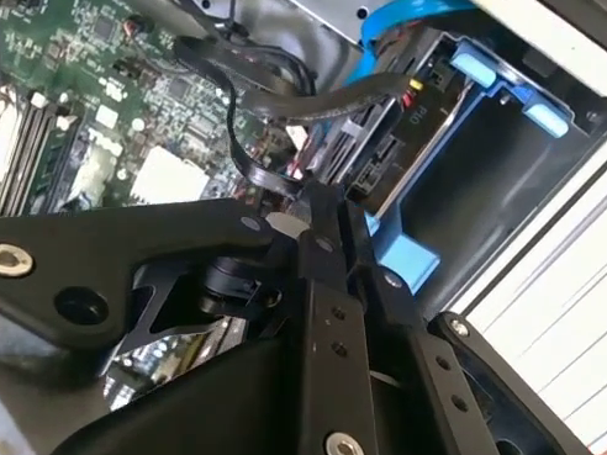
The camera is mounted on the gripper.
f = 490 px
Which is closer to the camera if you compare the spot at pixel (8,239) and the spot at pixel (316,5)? spot at pixel (8,239)
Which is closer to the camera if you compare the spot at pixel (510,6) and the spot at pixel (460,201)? spot at pixel (510,6)
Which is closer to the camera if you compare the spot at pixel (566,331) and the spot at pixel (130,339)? spot at pixel (130,339)
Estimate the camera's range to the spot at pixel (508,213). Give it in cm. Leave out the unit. 20.5
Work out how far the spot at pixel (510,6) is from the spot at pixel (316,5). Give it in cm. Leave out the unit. 9.8
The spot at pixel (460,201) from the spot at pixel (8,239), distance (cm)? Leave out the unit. 22.5
